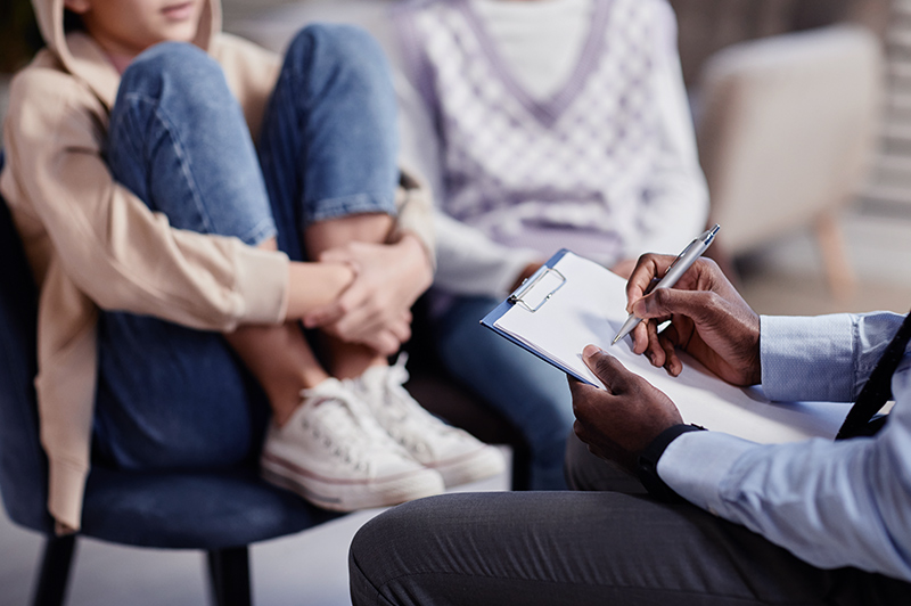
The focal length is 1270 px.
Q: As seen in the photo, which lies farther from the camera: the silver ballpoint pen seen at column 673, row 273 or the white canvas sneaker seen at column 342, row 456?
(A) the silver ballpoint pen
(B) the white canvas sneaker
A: B
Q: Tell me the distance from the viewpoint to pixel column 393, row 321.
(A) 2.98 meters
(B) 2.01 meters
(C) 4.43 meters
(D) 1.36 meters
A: D
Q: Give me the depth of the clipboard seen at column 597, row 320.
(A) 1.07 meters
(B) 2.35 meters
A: A
